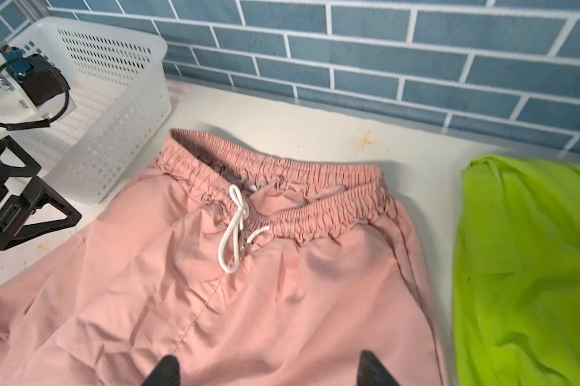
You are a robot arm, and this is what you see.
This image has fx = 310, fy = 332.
Input: What lateral and vertical jog brings the TCP onto the line toward the pink shorts @ 26,382? Answer in a sentence.
Output: Before approaching the pink shorts @ 26,382, the arm must first move 229 millimetres left and 204 millimetres down.
Input: Is the waistband @ 202,159 sitting left or right of the fingertips? Answer in a sentence.
Output: In this image, the waistband @ 202,159 sits on the gripper's left.
